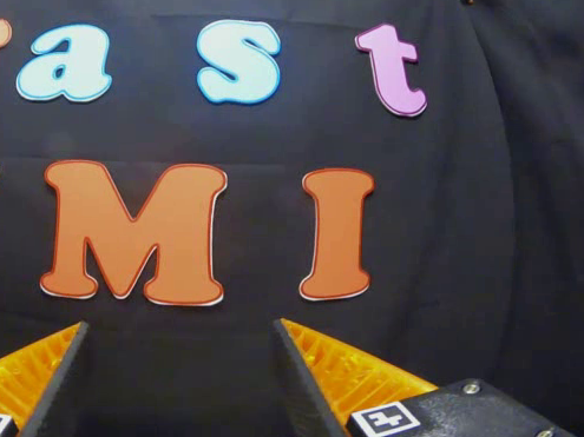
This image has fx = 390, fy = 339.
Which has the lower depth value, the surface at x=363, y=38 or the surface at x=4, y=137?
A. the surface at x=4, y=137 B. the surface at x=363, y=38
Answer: A. the surface at x=4, y=137
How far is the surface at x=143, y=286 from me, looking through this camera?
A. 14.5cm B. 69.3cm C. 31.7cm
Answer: B. 69.3cm
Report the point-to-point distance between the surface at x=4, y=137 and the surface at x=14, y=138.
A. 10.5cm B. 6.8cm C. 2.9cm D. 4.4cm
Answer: C. 2.9cm
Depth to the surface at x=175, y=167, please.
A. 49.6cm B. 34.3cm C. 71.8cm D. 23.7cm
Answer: C. 71.8cm
